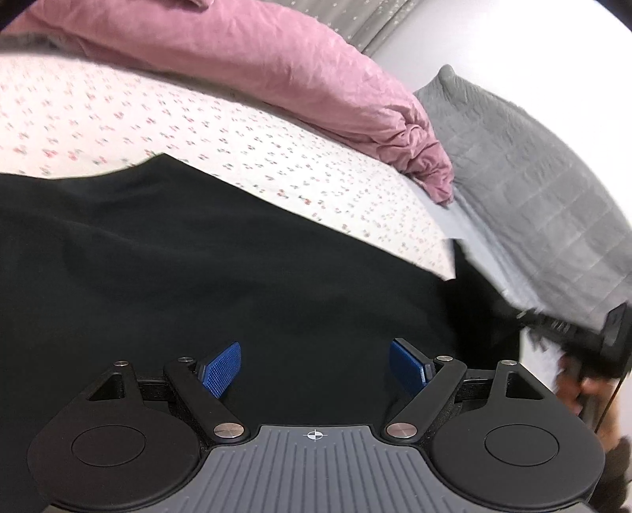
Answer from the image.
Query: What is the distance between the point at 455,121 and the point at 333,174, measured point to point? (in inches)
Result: 48.7 inches.
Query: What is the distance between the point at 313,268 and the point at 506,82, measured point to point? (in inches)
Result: 69.5 inches.
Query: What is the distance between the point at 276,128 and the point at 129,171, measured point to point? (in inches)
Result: 14.3 inches.
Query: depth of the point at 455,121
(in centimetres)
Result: 129.7 centimetres.
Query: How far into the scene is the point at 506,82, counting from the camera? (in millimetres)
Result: 1156 millimetres.
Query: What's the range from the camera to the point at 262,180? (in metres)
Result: 0.336 metres.
